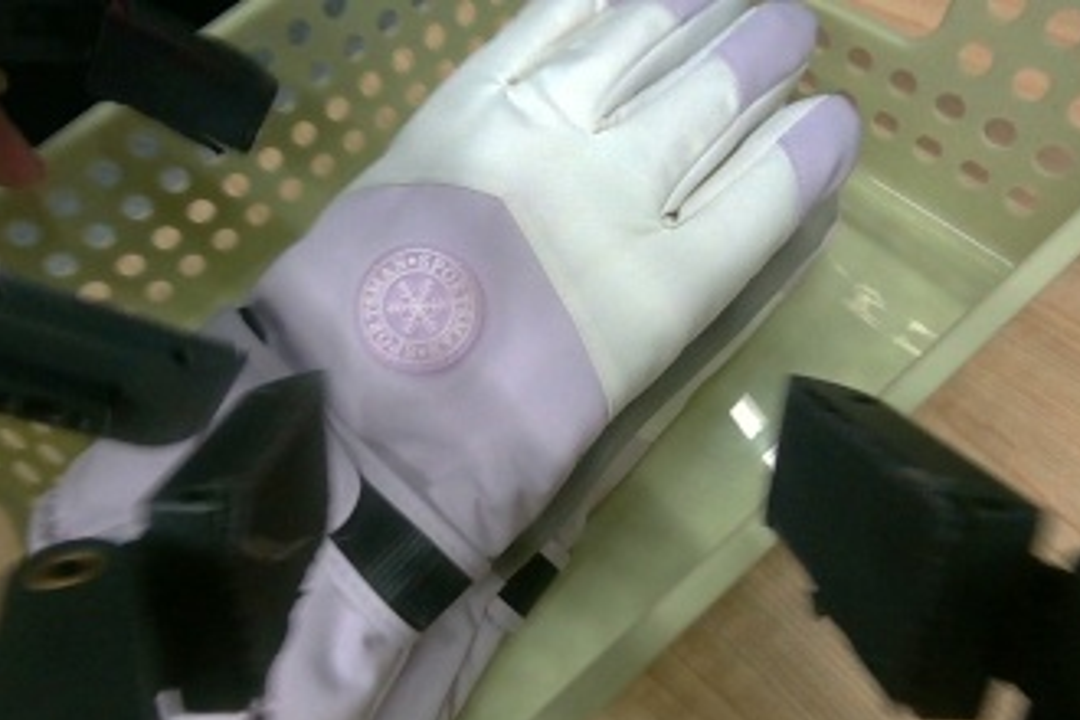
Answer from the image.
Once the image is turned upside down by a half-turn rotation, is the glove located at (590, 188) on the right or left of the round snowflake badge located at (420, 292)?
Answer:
left
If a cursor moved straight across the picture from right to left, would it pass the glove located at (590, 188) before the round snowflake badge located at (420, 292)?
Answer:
yes
